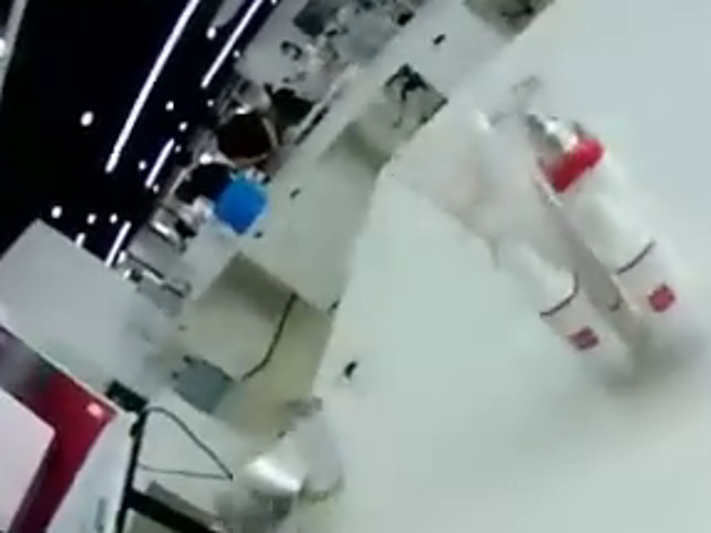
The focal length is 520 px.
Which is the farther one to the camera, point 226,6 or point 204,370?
point 226,6

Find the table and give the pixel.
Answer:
(689, 516)

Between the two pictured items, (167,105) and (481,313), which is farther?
(167,105)

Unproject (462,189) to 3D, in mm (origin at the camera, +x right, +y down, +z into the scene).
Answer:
(58, -43, 277)

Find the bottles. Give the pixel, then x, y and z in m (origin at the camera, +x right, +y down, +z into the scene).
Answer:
[618, 234], at (0.130, -0.022, 0.234)

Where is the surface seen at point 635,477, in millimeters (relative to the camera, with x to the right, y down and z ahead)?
(160, 101, 239)

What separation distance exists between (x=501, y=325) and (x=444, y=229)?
264 millimetres

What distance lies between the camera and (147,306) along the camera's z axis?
4.10 metres

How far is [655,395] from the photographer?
263 millimetres

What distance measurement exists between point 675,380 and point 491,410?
157mm

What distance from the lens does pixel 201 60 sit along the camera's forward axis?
5.48m

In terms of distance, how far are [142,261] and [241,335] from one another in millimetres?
1698

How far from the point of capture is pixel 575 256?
0.26 meters

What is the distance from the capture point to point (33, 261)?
4348 millimetres

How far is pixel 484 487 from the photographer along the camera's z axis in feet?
1.08

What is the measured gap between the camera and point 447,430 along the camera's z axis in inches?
16.06

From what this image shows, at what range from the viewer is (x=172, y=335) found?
4.01 metres

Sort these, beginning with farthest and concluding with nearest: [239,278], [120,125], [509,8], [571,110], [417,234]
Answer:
[120,125] > [239,278] > [509,8] > [417,234] > [571,110]

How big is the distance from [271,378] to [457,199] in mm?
3482
